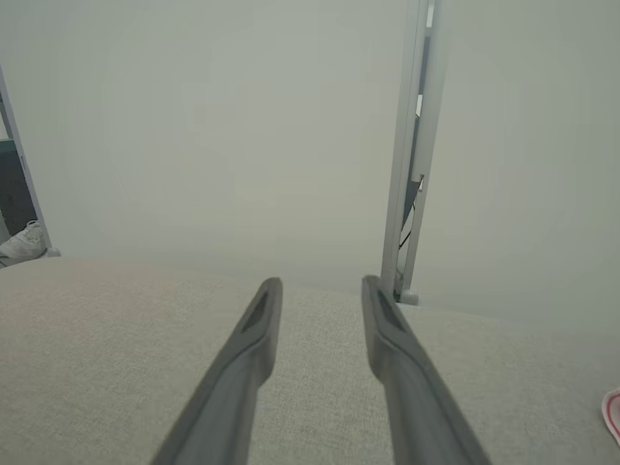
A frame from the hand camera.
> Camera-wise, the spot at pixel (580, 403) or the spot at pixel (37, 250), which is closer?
The spot at pixel (580, 403).
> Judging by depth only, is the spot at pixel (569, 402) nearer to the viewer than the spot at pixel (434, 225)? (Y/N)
Y.
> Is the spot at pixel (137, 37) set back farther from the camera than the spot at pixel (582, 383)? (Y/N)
Y.
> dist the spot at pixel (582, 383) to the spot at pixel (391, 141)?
Approx. 49.8 cm.
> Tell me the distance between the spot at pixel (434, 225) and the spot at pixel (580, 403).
Approx. 44.4 cm.
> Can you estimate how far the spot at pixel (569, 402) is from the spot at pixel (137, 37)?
Approx. 94.3 cm.
